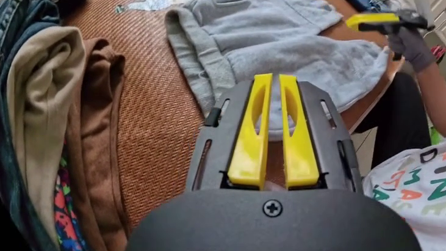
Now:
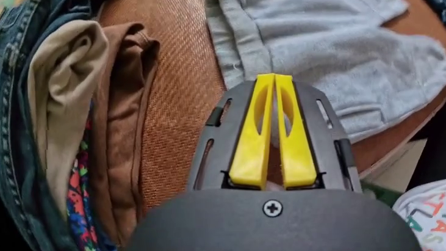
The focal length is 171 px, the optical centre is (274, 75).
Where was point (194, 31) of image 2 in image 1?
[156, 47]
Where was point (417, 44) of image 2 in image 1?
[353, 45]
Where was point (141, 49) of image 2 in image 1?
[109, 63]
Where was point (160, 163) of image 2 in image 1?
[140, 175]
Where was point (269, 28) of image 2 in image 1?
[226, 41]
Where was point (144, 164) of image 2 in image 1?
[123, 180]
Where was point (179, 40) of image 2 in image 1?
[142, 55]
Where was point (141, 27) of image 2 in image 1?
[106, 42]
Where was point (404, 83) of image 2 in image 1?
[345, 78]
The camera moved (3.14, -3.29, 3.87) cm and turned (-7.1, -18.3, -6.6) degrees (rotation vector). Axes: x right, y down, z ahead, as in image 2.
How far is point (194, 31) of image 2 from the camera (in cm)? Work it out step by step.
Match in image 1: (156, 47)
Lens distortion: too large to triangulate
Estimated depth ≈ 30.7 cm
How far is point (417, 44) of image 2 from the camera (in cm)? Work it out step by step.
Match in image 1: (353, 45)
Lens distortion: too large to triangulate
Estimated depth ≈ 41.6 cm
